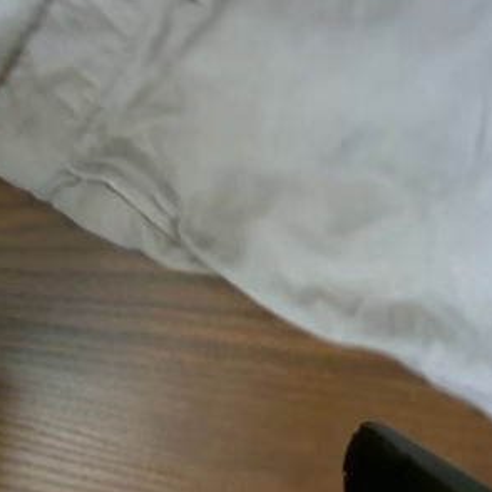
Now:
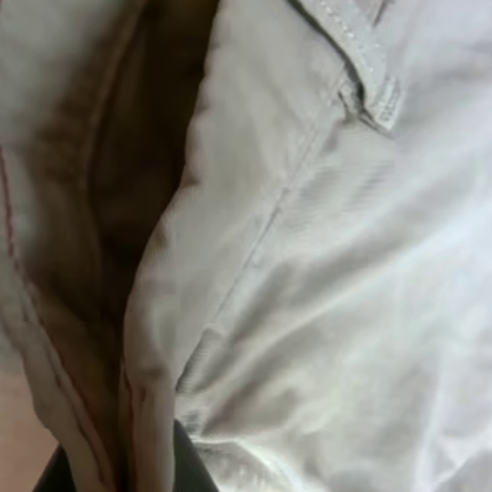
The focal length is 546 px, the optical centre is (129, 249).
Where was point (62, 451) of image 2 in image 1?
on the gripper
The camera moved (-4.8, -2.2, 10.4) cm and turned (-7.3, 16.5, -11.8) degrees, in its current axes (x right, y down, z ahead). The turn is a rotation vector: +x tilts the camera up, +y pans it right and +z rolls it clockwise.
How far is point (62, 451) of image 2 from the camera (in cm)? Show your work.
Match in image 1: it moves with the camera, so can't triangulate
Depth ≈ 7.6 cm
